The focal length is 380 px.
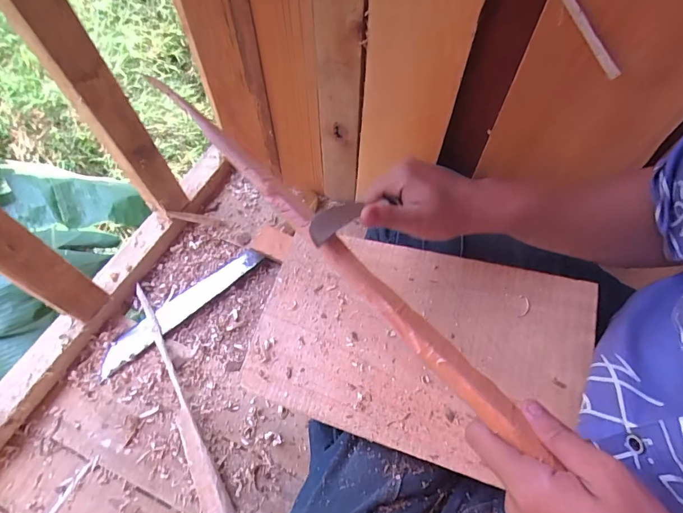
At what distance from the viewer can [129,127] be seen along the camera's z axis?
20.44 inches

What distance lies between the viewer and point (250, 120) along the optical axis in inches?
25.19

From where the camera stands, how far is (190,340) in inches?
23.18

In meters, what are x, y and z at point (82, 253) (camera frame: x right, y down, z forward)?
(-1.287, -0.013, 1.911)

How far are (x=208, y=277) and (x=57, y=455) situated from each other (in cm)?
30.4

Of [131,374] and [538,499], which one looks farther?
[131,374]

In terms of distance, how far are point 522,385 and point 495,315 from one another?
68mm

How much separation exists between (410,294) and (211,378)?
332mm

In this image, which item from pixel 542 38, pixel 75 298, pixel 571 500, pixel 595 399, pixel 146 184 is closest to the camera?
pixel 571 500

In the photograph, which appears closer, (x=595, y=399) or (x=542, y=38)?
(x=595, y=399)

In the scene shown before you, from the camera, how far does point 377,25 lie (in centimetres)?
37.7

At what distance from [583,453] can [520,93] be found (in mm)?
347

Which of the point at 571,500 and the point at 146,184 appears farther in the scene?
the point at 146,184

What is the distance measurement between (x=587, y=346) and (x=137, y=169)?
0.603 metres

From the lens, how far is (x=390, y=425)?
360 mm

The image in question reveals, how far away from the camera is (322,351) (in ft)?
1.327

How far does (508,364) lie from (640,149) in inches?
10.18

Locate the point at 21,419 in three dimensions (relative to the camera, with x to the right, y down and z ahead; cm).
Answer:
(-42.6, 21.7, 51.1)

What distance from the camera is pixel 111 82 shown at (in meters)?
0.475

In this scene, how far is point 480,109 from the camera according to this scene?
0.449 m

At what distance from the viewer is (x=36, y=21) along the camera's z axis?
39.0 cm

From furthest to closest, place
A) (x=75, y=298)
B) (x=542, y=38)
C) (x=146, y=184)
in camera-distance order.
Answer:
(x=146, y=184) > (x=75, y=298) > (x=542, y=38)

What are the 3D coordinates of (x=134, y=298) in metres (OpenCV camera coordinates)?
(-0.334, 0.068, 0.619)
